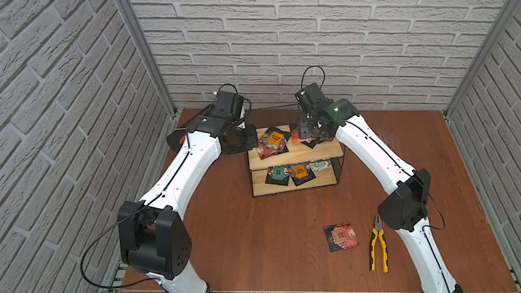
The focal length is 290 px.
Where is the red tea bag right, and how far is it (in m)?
(341, 236), 0.884 m
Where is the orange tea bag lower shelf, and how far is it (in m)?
(300, 174), 1.005 m
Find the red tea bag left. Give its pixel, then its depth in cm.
(264, 151), 88.3 cm
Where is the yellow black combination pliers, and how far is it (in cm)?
(378, 232), 89.0 cm
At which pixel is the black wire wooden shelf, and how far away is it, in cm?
(281, 160), 87.8 cm
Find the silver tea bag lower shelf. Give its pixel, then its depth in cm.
(316, 166), 102.9 cm
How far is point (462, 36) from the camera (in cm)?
100.4
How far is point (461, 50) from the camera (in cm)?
104.7
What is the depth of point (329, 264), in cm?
84.0
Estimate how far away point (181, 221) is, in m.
0.46
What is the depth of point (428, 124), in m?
1.20
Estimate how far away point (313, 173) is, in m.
1.02
